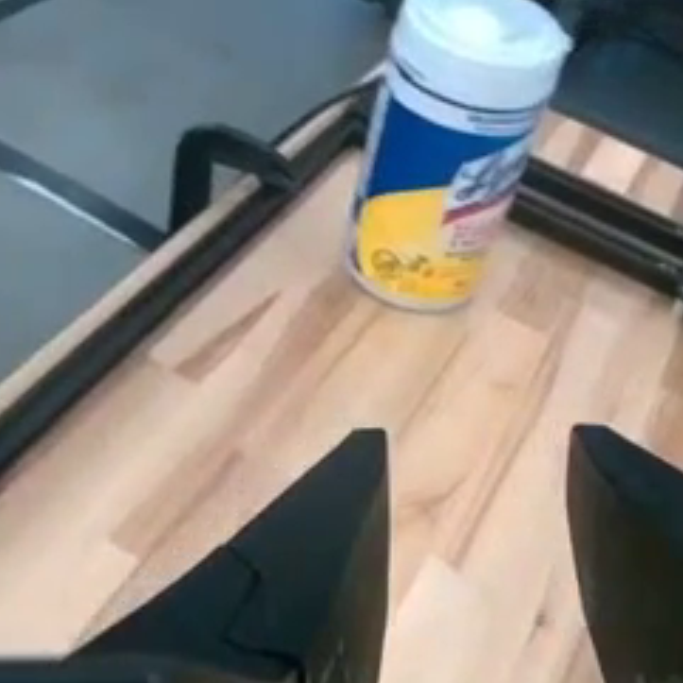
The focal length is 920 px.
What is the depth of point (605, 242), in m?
0.760
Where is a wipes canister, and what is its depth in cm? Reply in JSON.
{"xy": [483, 46], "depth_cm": 54.7}
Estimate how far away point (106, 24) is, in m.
2.440
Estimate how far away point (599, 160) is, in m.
0.869
